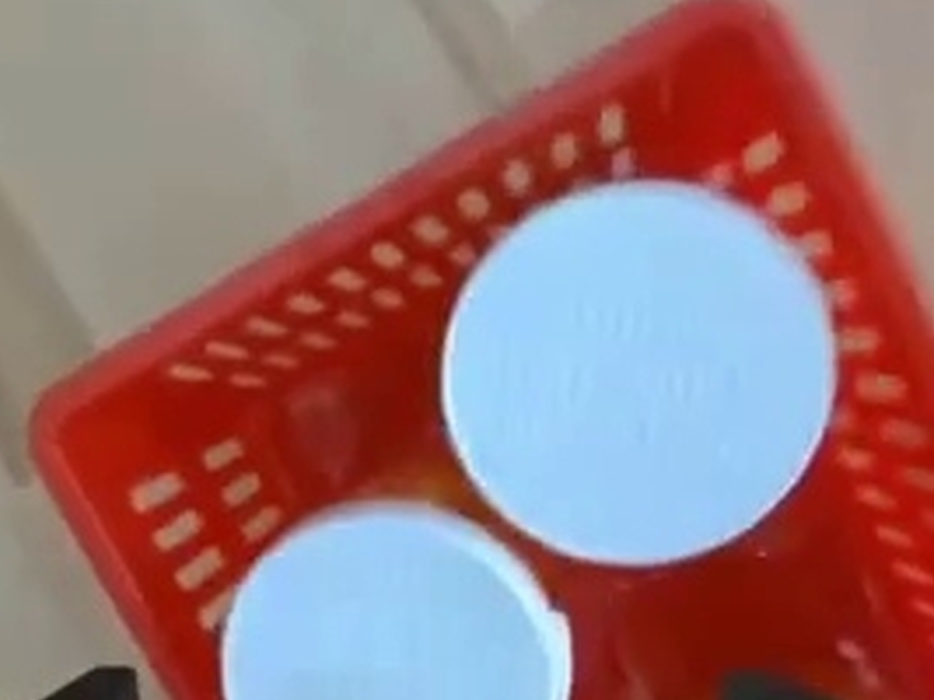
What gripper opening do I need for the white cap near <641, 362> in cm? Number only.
4.4
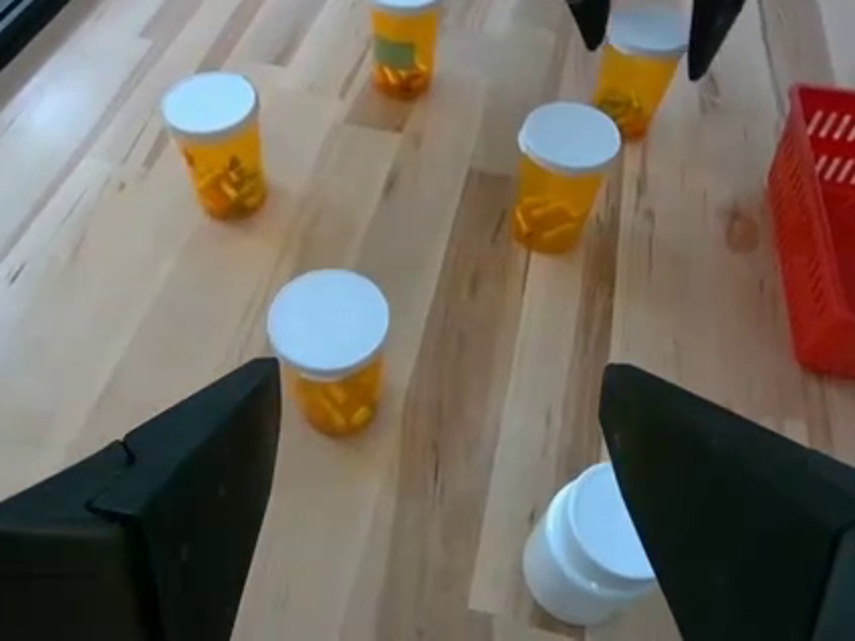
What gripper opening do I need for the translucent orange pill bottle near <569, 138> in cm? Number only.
3.9
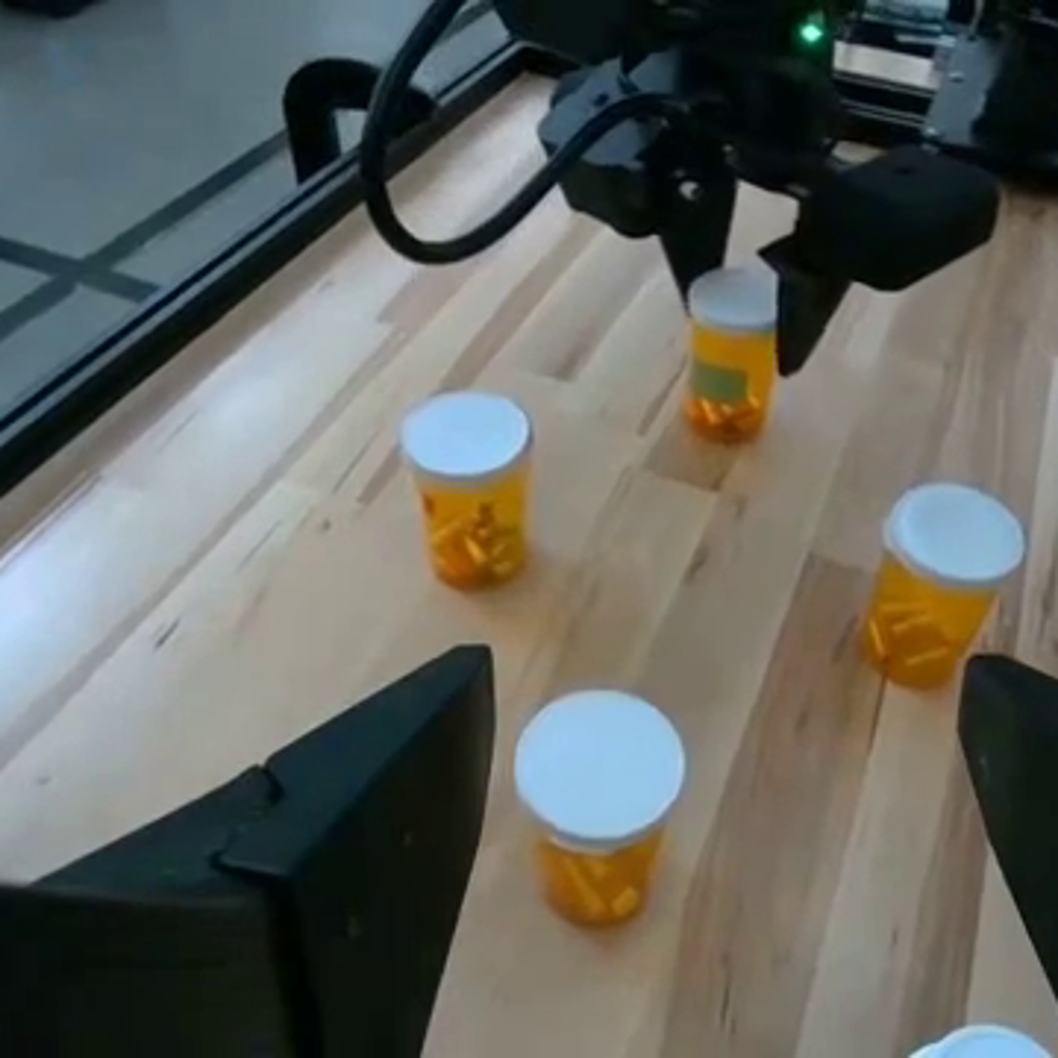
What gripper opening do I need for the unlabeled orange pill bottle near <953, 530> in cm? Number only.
3.8
